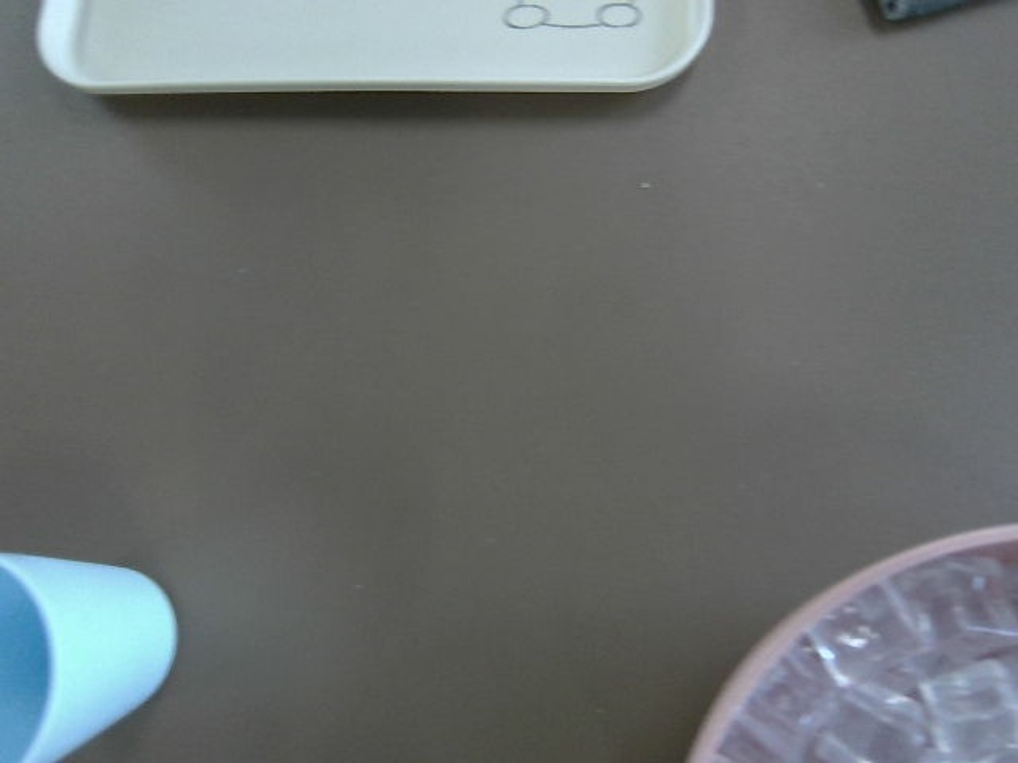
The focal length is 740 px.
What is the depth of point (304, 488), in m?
0.30
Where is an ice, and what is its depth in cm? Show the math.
Position in the image: (867, 636)
Endpoints: (825, 665), (905, 612)
Span in the image = sqrt((905 - 825)**2 + (665 - 612)**2) = 96 px
Real span ~ 2.7 cm
Distance from the camera = focal length * real span / span in the image = 740 * 2.7 / 96 = 20.8 cm
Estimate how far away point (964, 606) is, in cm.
20.5
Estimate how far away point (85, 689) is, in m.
0.23
